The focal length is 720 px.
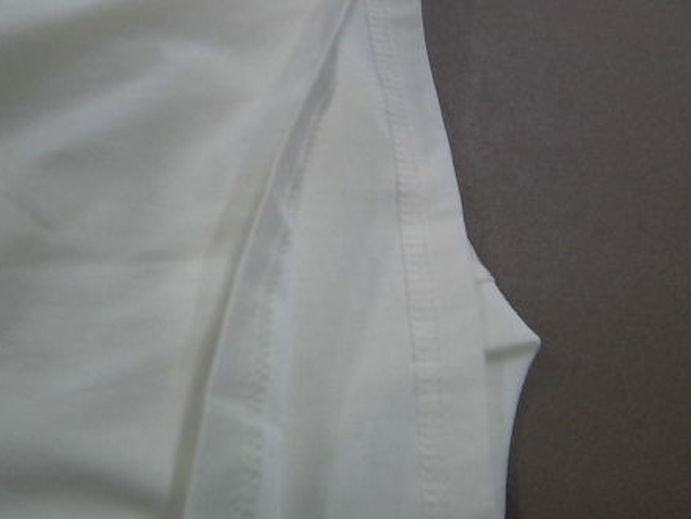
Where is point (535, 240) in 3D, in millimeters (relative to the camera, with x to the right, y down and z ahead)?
(58, -6, 222)

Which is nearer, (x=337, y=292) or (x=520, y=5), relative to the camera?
(x=337, y=292)

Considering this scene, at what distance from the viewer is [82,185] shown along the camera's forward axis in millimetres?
207

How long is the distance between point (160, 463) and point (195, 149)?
9.3 cm

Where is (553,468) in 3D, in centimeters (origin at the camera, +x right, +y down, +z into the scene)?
(5.6, 5.6, 19.5)

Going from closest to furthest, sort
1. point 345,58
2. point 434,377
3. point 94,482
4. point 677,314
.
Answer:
point 94,482 < point 434,377 < point 677,314 < point 345,58

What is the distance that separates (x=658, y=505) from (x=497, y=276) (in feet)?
0.249

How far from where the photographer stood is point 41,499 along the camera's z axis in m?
0.166

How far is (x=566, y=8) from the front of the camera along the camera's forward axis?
10.30 inches

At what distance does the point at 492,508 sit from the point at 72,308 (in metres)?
0.122

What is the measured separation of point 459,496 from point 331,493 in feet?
0.110

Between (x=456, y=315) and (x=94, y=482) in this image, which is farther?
(x=456, y=315)

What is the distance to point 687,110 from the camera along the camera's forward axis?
25.1cm

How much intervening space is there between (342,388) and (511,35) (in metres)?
0.139

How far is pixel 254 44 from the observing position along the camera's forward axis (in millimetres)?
231

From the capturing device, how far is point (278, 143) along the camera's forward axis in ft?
0.732

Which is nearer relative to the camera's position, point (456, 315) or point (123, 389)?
point (123, 389)

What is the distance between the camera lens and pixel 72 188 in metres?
0.206

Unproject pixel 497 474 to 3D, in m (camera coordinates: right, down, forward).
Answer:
(0.040, 0.057, 0.192)

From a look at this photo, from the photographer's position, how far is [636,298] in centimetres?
21.9

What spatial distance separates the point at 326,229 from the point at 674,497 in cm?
12.1

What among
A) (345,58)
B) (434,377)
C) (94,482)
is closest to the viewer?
(94,482)

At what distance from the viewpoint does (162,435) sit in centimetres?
17.7
